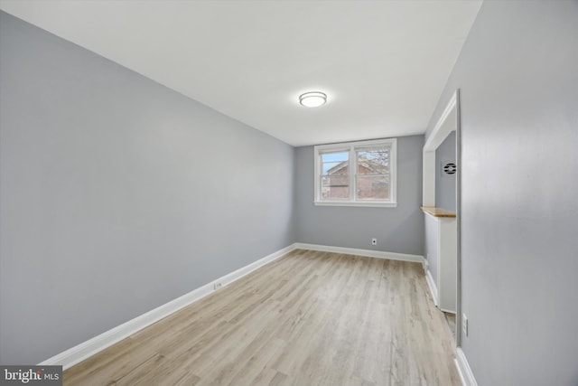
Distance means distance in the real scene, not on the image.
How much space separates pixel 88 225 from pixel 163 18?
1.67m

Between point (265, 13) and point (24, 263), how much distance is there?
7.56ft

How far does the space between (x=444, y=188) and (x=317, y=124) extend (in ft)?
8.04

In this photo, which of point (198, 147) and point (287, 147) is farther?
point (287, 147)

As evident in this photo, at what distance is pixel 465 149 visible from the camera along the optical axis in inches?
61.7

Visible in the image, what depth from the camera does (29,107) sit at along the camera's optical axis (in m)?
1.53

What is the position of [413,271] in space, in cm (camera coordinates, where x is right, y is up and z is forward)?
(213, -135, 381)

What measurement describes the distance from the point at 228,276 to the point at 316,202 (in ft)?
8.83

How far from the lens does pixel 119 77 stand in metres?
2.03

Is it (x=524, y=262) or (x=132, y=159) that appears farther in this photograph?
(x=132, y=159)

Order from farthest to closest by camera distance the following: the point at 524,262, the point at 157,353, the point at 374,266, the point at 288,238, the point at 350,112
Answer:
the point at 288,238
the point at 374,266
the point at 350,112
the point at 157,353
the point at 524,262

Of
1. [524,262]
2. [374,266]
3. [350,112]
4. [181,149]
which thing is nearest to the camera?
[524,262]

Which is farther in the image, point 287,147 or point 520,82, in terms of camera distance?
point 287,147

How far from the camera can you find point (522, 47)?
0.90m

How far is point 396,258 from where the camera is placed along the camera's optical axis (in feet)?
14.7

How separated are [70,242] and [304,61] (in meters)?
2.38

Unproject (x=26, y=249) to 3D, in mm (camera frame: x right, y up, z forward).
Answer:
(-1782, -380, 1511)

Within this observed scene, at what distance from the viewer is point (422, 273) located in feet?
12.2

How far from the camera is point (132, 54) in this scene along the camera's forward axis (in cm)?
188

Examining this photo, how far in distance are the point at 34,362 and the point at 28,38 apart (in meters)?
2.23

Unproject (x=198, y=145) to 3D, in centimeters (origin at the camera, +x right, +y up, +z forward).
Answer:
(-115, 61, 283)

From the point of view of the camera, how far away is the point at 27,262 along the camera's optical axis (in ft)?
4.97

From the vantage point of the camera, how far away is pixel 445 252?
2.55 m
